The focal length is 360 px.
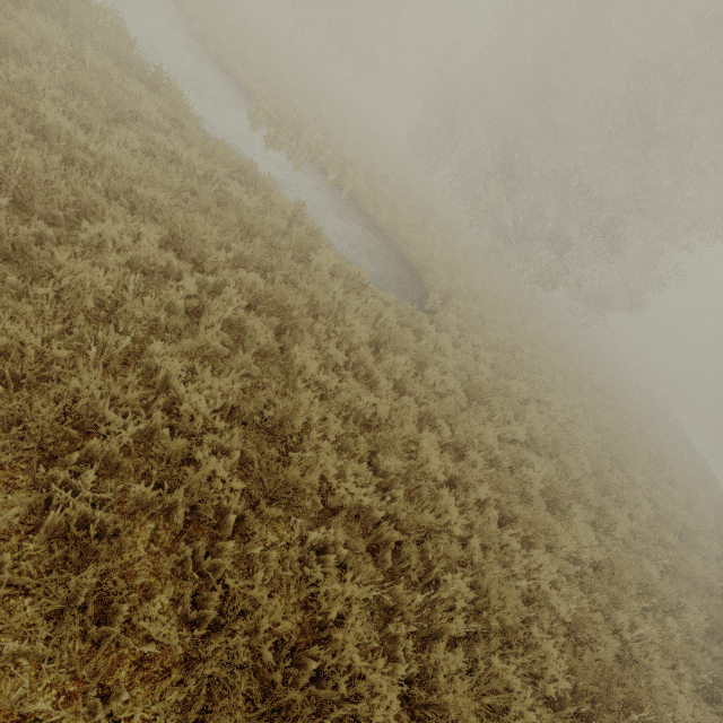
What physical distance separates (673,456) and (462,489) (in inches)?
791

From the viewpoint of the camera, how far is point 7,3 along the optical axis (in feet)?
20.3

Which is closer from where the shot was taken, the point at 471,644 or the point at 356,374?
the point at 471,644

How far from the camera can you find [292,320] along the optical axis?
5.86m

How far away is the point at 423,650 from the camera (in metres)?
3.95

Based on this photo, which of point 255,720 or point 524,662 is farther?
point 524,662

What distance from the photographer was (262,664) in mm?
2986

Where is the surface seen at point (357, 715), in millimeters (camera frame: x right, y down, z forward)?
(-32, 2832, 2891)

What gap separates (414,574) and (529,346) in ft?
43.1

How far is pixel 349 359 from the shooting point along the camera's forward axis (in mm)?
6328

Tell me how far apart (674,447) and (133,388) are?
91.9ft

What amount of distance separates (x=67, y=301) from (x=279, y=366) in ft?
8.37

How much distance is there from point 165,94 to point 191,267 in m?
5.60

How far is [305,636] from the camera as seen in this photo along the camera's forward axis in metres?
3.32

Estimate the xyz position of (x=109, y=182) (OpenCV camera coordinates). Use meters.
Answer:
(-3.55, -2.52, 5.08)

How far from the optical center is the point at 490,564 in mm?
4953

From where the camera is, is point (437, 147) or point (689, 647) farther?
point (437, 147)

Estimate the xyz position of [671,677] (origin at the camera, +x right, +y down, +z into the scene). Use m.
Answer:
(5.31, 5.41, 6.19)

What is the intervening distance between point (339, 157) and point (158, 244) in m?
10.8

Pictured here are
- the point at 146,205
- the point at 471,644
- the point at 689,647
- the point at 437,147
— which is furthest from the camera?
the point at 437,147

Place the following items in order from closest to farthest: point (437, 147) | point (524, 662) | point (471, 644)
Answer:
point (471, 644)
point (524, 662)
point (437, 147)

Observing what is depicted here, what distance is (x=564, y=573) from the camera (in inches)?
238

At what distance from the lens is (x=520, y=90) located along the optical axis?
19.3 metres
